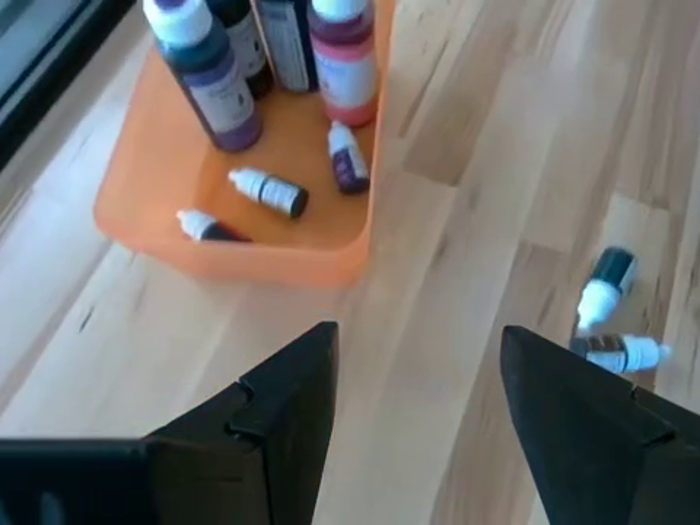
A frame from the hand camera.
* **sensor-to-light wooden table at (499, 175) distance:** 29.6 cm
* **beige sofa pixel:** not in the image
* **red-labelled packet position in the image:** red-labelled packet not visible
